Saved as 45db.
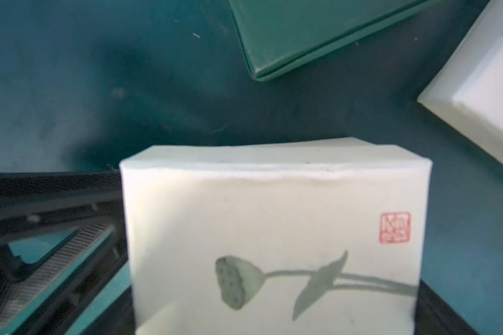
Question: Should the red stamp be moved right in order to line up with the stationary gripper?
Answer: Nope

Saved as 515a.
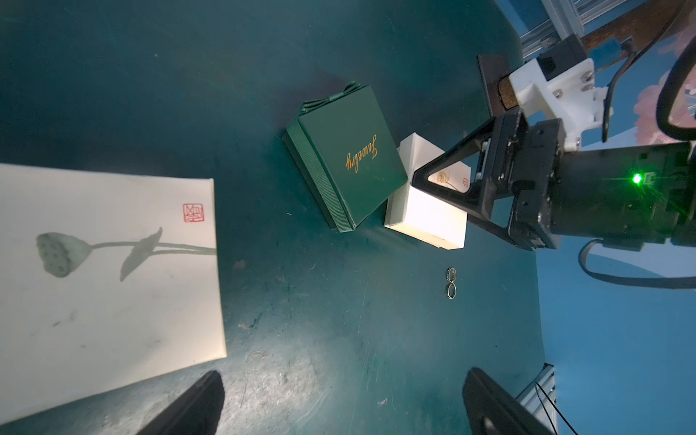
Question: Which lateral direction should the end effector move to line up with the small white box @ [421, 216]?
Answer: Right

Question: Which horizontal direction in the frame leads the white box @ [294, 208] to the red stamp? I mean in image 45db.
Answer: Right

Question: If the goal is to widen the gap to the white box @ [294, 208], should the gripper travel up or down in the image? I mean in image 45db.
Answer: Down

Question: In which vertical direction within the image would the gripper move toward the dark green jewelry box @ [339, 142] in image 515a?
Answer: Up

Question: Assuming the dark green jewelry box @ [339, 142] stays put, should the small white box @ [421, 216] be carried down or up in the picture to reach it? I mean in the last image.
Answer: Up

